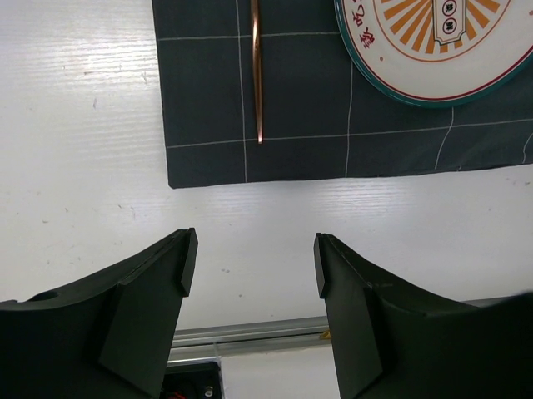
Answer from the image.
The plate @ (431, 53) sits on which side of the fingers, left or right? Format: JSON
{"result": "right"}

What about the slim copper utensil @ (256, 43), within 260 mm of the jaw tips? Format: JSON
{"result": true}

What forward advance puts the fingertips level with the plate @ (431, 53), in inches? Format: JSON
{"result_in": 8.0}

